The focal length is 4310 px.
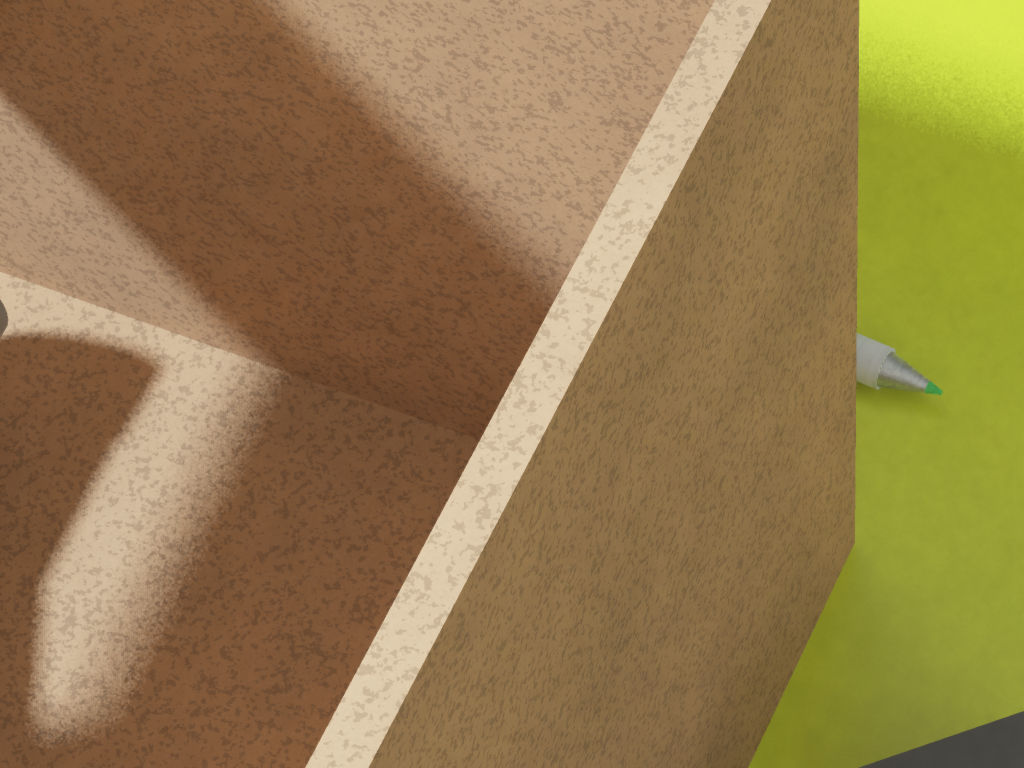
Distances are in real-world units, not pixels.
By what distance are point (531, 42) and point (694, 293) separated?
0.093 meters

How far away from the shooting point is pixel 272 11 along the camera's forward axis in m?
0.791

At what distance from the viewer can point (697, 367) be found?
0.703 meters

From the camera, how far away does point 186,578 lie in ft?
2.867

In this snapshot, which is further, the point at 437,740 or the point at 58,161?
the point at 58,161

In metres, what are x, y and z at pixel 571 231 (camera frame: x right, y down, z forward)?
(0.011, -0.029, 0.807)

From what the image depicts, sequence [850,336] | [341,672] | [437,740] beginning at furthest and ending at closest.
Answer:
[341,672]
[850,336]
[437,740]

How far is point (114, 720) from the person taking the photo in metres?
0.857

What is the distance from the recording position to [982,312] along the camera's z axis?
0.901m

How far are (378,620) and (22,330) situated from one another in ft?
0.348

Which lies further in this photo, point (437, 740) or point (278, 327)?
point (278, 327)

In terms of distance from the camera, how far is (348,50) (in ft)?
2.592

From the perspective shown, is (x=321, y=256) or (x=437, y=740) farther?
(x=321, y=256)

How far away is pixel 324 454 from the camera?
0.888 metres

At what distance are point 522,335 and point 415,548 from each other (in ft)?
0.183

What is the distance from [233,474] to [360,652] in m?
0.051

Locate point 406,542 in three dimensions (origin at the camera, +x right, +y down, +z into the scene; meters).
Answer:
(-0.021, 0.032, 0.875)

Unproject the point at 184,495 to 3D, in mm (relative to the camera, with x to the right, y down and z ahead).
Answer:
(-67, 23, 885)

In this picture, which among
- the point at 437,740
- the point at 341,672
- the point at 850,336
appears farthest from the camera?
the point at 341,672

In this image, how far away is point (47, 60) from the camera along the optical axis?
83.9cm

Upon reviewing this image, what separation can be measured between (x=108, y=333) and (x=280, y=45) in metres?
0.128

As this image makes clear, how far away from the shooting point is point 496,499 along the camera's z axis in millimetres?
624

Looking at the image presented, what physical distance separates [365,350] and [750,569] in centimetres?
12.2
